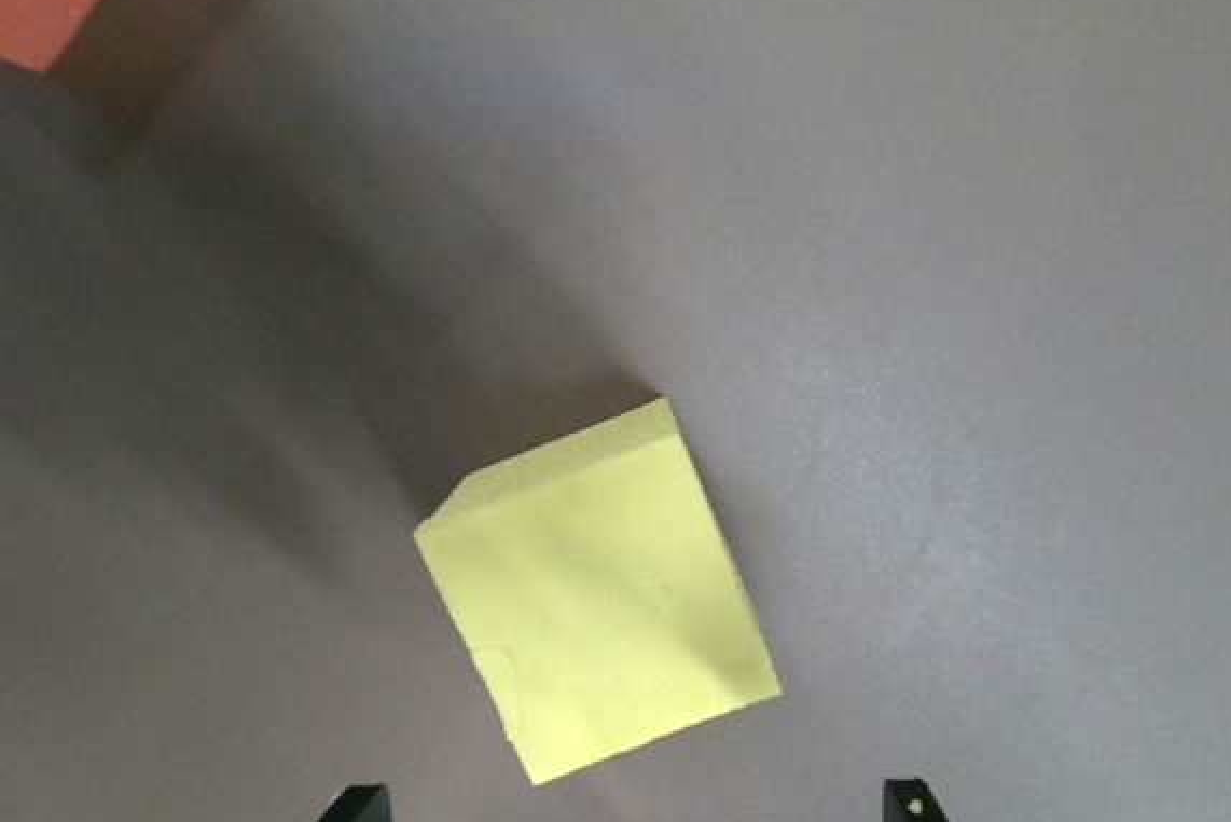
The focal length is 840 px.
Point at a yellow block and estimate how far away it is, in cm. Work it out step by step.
Pixel: (576, 559)
Edges: (468, 646), (724, 544)
Size in pixels = √((724 - 468)² + (646 - 544)²) = 276 px
True size ≈ 6.0 cm
Depth = focal length × true size / size in pixels = 840 × 6.0 / 276 = 18.3 cm
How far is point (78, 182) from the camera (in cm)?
20.4
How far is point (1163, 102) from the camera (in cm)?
21.6
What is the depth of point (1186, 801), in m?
0.263
